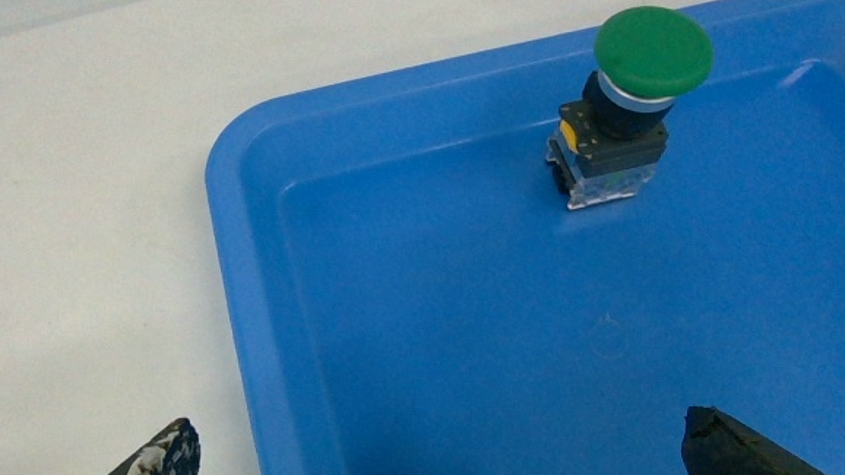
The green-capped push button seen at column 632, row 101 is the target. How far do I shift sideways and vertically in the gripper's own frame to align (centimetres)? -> right 6.9 centimetres and up 3.0 centimetres
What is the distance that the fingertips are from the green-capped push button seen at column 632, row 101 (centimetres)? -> about 14.8 centimetres
